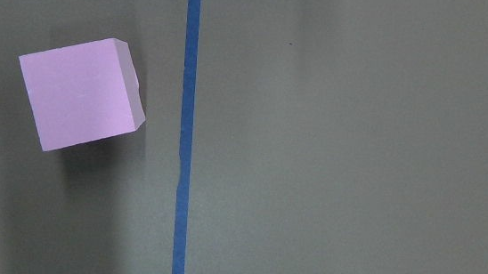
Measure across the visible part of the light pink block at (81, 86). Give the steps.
Physical size ≈ 6.3 cm
Edge pixels: (72, 45), (94, 141)
Size in the image = √((94 - 72)² + (141 - 45)²) = 98 px
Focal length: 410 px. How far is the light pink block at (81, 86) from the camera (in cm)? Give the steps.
Depth = focal length · physical size / size in the image = 410 · 6.3 / 98 = 26.4 cm
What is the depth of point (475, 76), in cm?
36.6
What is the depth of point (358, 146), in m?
0.356
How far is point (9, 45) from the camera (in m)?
0.317
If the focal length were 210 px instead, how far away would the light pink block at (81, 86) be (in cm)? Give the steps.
Depth = focal length · physical size / size in the image = 210 · 6.3 / 98 = 13.5 cm
